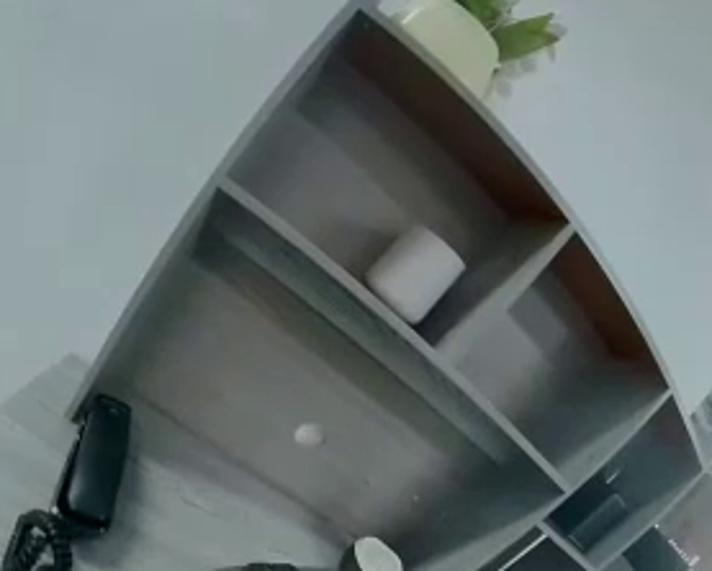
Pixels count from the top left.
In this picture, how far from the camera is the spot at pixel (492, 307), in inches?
17.0 in.
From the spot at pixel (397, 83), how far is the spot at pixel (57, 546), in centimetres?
55.8 cm.
